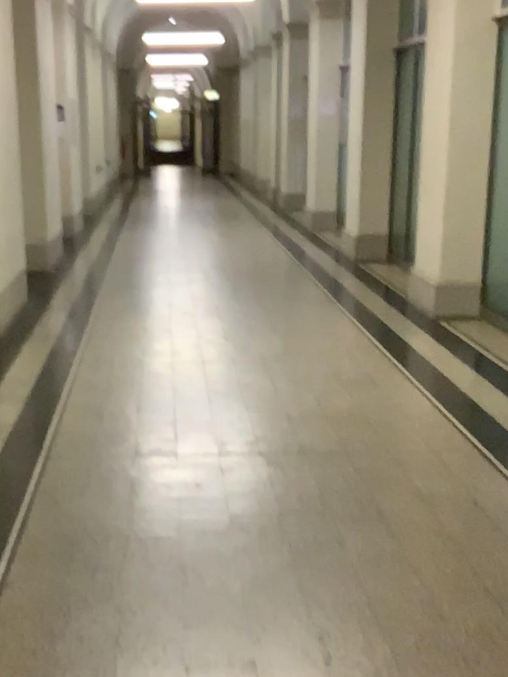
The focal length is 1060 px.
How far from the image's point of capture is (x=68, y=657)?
2987 mm

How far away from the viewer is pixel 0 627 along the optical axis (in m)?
3.16

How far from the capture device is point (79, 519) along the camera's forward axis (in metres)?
4.05

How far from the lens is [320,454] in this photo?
4.83m

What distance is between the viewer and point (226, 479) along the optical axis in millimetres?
4506

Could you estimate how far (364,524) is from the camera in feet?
13.3

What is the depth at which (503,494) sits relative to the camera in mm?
4362
